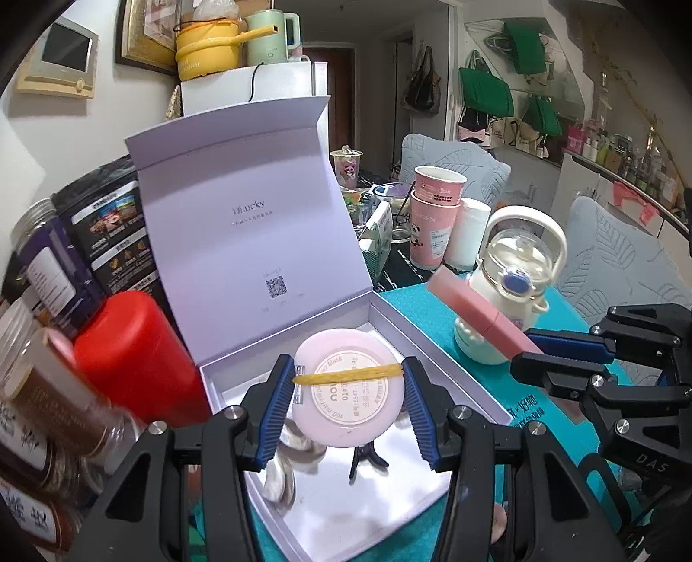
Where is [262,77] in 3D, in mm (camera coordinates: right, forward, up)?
(-268, 624, 702)

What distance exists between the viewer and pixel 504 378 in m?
0.280

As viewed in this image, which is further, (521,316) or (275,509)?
(521,316)

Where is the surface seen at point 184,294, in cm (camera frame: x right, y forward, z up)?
(-15.7, 22.7, -0.2)

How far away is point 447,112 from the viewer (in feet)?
4.810

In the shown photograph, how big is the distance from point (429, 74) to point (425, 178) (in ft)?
6.590

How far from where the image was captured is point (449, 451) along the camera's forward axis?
6.2 cm

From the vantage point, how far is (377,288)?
16.94 inches

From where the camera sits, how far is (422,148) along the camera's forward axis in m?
0.737

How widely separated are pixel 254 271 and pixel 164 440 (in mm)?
216

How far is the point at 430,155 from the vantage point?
0.722 m

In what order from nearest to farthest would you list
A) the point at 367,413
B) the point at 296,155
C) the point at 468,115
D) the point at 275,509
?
the point at 367,413 → the point at 275,509 → the point at 296,155 → the point at 468,115

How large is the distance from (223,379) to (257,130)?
0.920 ft

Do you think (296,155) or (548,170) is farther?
(548,170)

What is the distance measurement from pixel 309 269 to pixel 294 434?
169 millimetres

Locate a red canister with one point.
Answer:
(130, 355)

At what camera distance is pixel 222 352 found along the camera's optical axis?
0.244m

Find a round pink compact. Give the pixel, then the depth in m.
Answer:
(348, 391), 0.105 m

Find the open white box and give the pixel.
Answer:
(418, 351)

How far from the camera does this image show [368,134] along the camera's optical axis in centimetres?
310.2
